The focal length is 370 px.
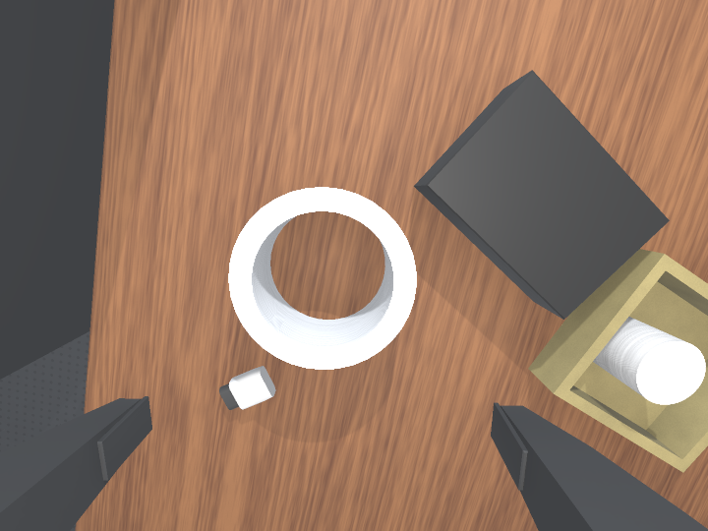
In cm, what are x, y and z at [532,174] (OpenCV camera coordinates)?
(9.5, -4.9, 19.6)

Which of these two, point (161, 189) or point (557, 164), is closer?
point (557, 164)

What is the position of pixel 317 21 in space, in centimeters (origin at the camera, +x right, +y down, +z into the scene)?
(-2.2, -14.3, 21.4)

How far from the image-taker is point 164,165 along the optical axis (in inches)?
9.01

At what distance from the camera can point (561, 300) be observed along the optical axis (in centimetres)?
21.0

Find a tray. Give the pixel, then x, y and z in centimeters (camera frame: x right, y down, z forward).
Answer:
(596,327), at (14.9, 3.8, 22.5)

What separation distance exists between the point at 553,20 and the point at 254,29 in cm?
17.6

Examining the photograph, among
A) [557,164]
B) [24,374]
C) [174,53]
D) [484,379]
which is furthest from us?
[24,374]

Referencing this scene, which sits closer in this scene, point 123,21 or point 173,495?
point 123,21

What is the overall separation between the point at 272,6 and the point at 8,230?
62.6 cm

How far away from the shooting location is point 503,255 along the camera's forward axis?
0.20m

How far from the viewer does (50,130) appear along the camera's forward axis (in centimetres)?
62.0

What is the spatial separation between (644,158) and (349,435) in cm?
27.0

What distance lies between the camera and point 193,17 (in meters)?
0.21

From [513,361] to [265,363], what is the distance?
175 millimetres

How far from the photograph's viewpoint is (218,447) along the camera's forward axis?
269 mm

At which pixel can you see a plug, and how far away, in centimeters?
(248, 388), 24.6 centimeters

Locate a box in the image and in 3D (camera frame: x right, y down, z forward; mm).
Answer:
(541, 197), at (101, -37, 198)

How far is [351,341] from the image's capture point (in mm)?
206

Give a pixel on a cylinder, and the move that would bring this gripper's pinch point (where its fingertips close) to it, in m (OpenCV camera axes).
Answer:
(653,363), offset (0.176, 0.018, 0.116)

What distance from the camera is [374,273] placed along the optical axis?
0.24 meters
